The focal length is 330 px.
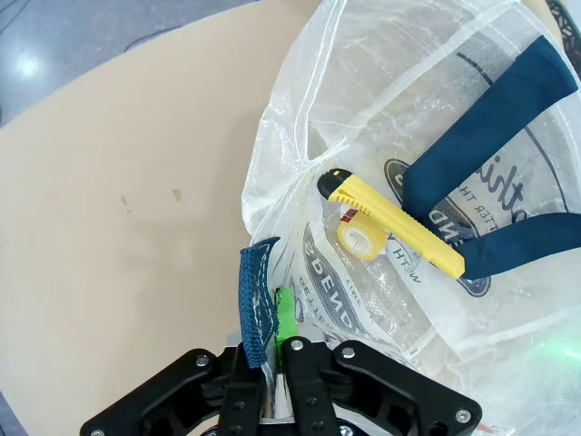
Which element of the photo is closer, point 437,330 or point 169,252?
point 437,330

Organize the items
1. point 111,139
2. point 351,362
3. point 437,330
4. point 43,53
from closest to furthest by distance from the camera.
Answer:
1. point 351,362
2. point 437,330
3. point 111,139
4. point 43,53

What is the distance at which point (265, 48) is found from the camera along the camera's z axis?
345mm

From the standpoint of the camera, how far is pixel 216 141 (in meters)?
0.334

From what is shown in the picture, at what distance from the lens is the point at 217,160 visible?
13.13 inches

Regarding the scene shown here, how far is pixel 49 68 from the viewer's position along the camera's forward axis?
3.597ft

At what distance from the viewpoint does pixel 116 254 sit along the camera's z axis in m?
0.315

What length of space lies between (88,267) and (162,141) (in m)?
0.159

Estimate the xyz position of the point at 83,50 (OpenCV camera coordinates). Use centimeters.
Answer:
(-92.1, -76.9, 112.2)

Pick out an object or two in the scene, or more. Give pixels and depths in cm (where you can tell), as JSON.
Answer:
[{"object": "yellow cutter", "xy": [391, 223]}, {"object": "blue strap", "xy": [260, 309], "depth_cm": 10.8}]

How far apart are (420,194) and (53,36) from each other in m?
1.741

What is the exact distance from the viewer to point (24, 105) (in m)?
1.078

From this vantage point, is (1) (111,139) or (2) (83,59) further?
(2) (83,59)

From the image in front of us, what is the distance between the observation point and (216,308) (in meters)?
0.327

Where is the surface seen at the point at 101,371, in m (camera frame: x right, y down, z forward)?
(-0.215, 0.169, 0.304)

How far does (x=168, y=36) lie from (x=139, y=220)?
21.8 cm

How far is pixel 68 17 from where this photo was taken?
1.109 metres

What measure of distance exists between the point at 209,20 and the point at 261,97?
4.94 inches
